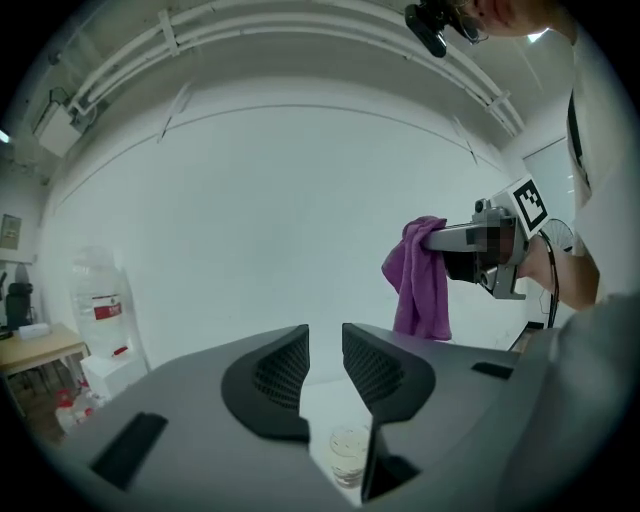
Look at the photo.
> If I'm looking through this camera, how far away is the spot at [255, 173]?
60.6 cm
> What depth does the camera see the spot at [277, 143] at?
63.9 cm
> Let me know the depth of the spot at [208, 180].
56.9 cm
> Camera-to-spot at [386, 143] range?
74.5 cm
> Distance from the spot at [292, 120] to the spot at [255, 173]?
40.5 cm
